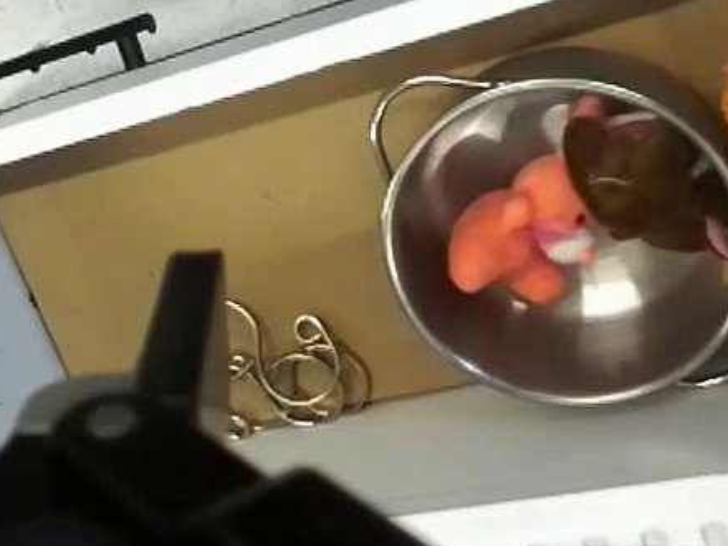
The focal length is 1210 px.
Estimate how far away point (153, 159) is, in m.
0.497
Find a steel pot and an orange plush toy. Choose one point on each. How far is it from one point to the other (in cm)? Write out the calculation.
Steel pot: at (629, 338), depth ~ 42.8 cm
Orange plush toy: at (518, 235), depth ~ 42.7 cm
Offset in the image plane ~ 5.3 cm
Depth offset = 42.8 - 42.7 = 0.1 cm
Distance = sqrt(offset in the image plane**2 + depth offset**2) = sqrt(5.3**2 + 0.1**2) = 5.3 cm
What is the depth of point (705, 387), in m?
0.421
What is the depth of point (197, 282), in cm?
14.2
